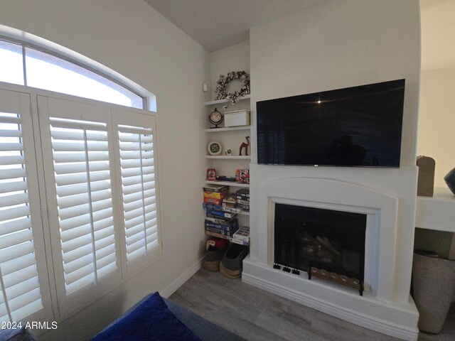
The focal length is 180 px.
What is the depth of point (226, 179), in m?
2.366
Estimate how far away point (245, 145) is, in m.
2.193
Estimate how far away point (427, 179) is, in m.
1.478
